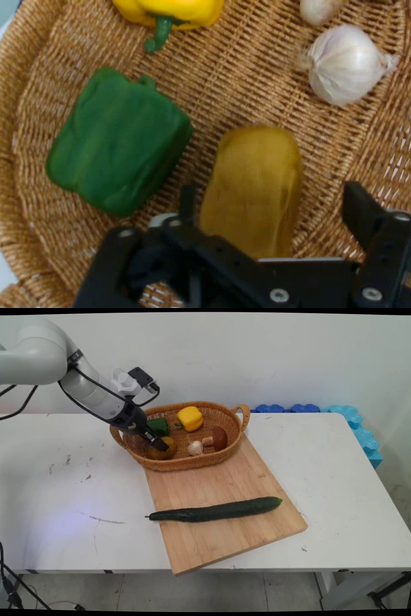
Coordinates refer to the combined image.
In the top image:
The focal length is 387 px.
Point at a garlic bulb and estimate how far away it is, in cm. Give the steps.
Pixel: (343, 62)
Edges: (313, 42), (372, 86)
Size in pixels = sqrt((372 - 313)**2 + (86 - 42)**2) = 74 px
Real size ~ 4.6 cm
Depth = focal length * real size / size in pixels = 387 * 4.6 / 74 = 24.1 cm
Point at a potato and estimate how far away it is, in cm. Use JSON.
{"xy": [253, 188], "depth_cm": 21.5}
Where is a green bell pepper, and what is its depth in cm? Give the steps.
Pixel: (119, 141)
Edges: (86, 200), (154, 86)
Size in pixels = sqrt((154 - 86)**2 + (200 - 86)**2) = 133 px
Real size ~ 7.6 cm
Depth = focal length * real size / size in pixels = 387 * 7.6 / 133 = 22.1 cm
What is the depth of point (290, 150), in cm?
22.2
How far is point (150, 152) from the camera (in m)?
0.216
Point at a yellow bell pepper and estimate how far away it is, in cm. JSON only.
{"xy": [170, 9], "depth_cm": 23.3}
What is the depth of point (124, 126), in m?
0.216
